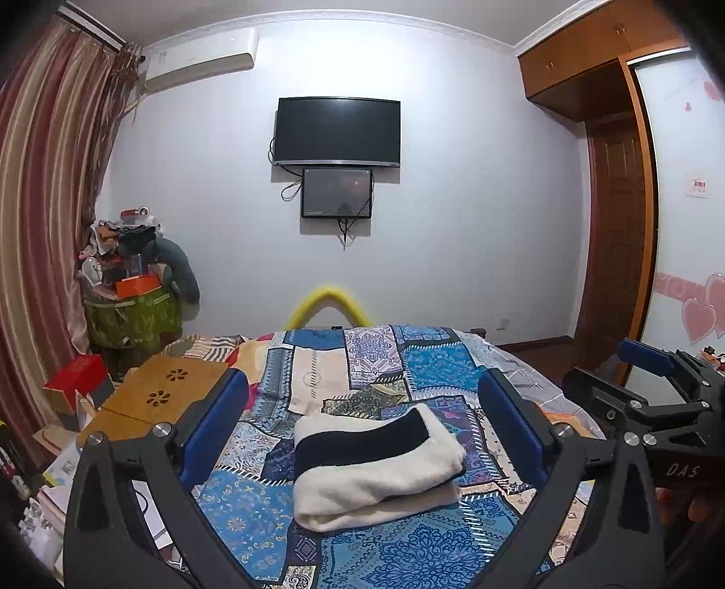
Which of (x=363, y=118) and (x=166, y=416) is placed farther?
(x=363, y=118)

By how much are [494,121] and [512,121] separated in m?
0.185

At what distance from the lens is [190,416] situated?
0.260 feet

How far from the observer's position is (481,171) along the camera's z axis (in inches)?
64.03

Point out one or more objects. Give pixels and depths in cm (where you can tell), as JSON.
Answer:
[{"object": "dark navy band", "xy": [364, 444]}, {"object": "yellow foam arch", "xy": [328, 298], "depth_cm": 168.0}, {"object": "wooden lap desk", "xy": [158, 394], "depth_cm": 60.5}, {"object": "patchwork bedspread", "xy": [421, 362], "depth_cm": 81.9}, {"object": "red box", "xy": [76, 376]}, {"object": "wardrobe door", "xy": [616, 236]}]

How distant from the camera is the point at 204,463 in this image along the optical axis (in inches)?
2.81

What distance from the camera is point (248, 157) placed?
1427 mm

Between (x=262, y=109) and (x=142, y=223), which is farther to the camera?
(x=262, y=109)

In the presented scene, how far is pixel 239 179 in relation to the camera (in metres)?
1.452

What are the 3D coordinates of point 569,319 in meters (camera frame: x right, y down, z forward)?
(1.914, 0.241, 2.053)

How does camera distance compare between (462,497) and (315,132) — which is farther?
(315,132)

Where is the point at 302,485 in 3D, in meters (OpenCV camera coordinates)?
(-0.072, 0.234, 0.278)

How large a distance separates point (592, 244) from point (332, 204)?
84.33 inches

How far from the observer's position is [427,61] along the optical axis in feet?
4.552

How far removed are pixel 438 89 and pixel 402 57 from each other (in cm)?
34.0

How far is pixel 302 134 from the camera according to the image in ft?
4.498

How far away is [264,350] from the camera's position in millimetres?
837

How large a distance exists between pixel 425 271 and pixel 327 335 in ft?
3.156
